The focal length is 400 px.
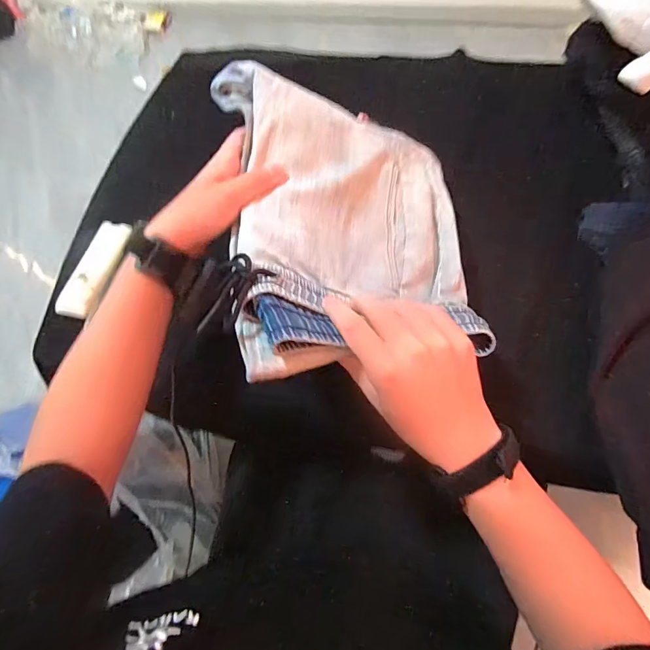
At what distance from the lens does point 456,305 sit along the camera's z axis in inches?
15.04

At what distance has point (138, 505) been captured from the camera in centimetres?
57.4

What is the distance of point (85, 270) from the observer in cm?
50.1

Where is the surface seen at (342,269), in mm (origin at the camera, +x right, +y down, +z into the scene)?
(17, -53, 385)

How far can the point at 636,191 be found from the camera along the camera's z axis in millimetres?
461

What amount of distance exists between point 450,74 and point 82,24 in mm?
2221

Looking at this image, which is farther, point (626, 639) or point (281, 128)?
point (281, 128)

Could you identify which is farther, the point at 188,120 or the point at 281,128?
the point at 188,120

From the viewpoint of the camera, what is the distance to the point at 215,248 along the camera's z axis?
381mm

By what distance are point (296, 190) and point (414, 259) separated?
14.1 cm

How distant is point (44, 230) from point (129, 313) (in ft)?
5.602

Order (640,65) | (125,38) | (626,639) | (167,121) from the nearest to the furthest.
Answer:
(626,639) < (640,65) < (167,121) < (125,38)

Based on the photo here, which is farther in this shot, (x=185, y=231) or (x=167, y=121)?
(x=167, y=121)

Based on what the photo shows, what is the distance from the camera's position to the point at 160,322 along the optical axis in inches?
15.39

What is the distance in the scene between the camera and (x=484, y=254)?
0.712 m

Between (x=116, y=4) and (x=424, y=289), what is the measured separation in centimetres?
254.0

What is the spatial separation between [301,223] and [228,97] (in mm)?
159

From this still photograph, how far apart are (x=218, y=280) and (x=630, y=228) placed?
0.453m

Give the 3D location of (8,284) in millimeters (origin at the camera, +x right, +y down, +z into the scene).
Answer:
(-1242, -158, 1574)

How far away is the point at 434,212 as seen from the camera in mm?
460

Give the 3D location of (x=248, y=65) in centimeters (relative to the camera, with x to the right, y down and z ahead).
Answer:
(-7.6, -25.8, 39.7)

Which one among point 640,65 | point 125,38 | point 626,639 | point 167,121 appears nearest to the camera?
point 626,639

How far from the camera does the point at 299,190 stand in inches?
15.08
